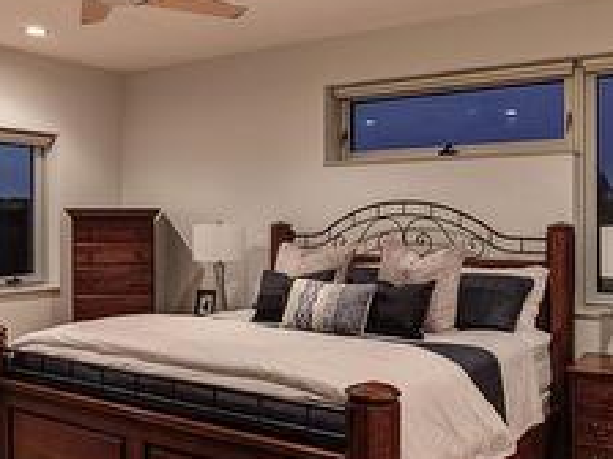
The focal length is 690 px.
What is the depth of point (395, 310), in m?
3.408
